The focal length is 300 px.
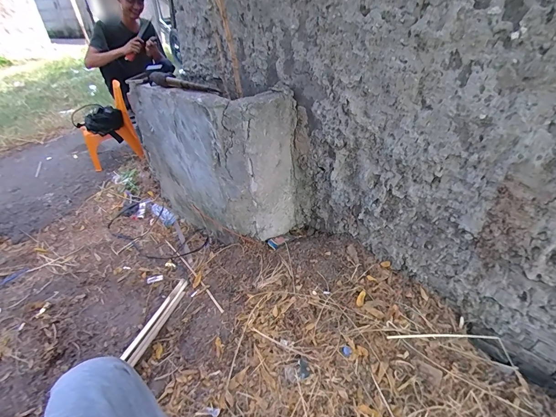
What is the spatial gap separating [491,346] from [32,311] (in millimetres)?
1545

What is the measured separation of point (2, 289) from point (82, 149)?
41.63 inches

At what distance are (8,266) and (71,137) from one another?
3.769 ft

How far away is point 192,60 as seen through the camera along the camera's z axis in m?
1.232

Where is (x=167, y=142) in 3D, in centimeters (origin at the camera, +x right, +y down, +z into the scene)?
(-43.5, -26.2, 119.5)

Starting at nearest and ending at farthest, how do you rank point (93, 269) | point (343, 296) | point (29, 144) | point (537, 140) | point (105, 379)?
point (105, 379), point (537, 140), point (343, 296), point (93, 269), point (29, 144)

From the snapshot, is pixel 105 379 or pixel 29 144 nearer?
pixel 105 379

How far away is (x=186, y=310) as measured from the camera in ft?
3.379

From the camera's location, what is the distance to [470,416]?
710mm

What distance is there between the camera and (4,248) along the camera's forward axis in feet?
4.457

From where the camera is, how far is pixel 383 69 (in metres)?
0.764

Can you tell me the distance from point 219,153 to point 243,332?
1.854 feet

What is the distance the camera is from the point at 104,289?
1.167 m

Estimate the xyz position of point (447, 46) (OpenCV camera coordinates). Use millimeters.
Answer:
(369, -353, 659)

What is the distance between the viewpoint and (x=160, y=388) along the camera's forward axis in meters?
0.862

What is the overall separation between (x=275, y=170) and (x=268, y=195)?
0.308 ft

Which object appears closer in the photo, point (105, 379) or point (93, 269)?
point (105, 379)

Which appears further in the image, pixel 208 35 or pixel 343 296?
pixel 208 35

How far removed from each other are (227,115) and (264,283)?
1.844 feet

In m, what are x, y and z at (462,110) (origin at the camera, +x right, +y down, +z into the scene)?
(0.419, -0.223, 0.688)

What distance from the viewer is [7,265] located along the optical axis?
4.208 feet

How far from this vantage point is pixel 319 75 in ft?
2.959

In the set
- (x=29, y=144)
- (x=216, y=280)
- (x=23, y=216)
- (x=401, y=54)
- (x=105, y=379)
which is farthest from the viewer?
(x=29, y=144)
